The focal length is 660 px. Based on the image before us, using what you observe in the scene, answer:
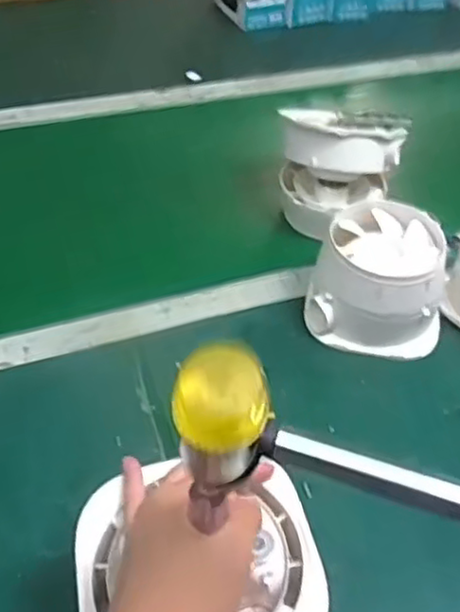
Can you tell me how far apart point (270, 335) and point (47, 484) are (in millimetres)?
235

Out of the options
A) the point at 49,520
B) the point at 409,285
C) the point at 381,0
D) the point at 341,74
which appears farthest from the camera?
the point at 381,0

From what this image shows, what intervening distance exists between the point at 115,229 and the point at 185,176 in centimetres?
11.8

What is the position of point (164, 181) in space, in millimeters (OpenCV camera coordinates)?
(-87, -166, 872)

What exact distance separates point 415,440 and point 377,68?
2.270 ft

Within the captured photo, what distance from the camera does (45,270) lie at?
2.655 feet

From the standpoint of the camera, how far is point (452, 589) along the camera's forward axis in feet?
1.59

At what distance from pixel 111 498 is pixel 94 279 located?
1.405 feet

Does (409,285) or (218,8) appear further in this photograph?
(218,8)

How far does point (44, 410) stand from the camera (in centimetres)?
59.5

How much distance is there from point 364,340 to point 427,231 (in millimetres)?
128

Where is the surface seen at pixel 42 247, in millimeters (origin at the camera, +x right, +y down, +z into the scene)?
(-226, -72, 811)

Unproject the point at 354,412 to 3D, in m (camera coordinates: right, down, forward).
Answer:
(0.113, 0.096, 0.608)

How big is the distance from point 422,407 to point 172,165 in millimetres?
458

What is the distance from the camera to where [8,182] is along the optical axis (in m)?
0.80

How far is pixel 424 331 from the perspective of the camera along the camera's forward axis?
66.1 centimetres

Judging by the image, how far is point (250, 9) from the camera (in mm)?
1096

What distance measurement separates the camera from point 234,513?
35.7 cm

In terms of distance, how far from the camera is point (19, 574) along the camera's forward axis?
0.51 meters

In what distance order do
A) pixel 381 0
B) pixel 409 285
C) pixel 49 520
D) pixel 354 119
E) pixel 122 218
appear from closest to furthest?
1. pixel 49 520
2. pixel 409 285
3. pixel 354 119
4. pixel 122 218
5. pixel 381 0

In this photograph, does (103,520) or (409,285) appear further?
(409,285)

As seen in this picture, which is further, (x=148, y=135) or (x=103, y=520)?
(x=148, y=135)

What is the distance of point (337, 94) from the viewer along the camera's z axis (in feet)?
4.29
